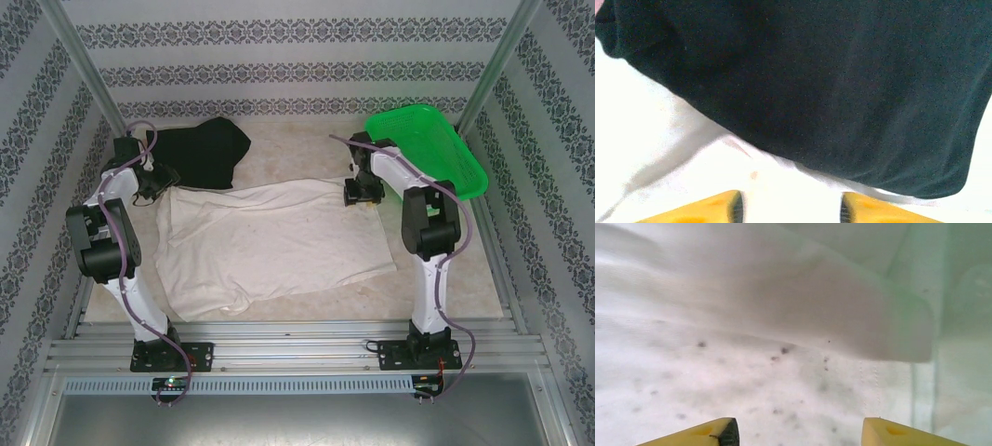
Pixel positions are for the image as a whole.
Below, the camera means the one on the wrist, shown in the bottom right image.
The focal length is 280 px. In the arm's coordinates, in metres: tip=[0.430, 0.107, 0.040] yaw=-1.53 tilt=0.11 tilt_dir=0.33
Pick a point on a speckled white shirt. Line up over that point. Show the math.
Speckled white shirt: at (749, 283)
Where the gripper would land: (801, 384)
Gap right in the image ≈ -0.019 m
Gap up in the image ≈ 0.046 m
Image right, in the arm's axes = (cos(yaw), sin(yaw)) = (cos(-1.53), sin(-1.53)) = (0.041, -0.999)
Image up, in the arm's axes = (-sin(yaw), cos(yaw)) = (0.999, 0.041)
Move = gap right × image right + gap up × image up = -0.019 × (0.041, -0.999) + 0.046 × (0.999, 0.041) = (0.045, 0.021) m
Target = tip + move = (0.430, 0.107) + (0.045, 0.021) = (0.475, 0.128) m
Length of the move = √(0.045² + 0.021²) = 0.050 m
Lined up to begin with (within 0.02 m)? 0.050 ≥ 0.02, so no
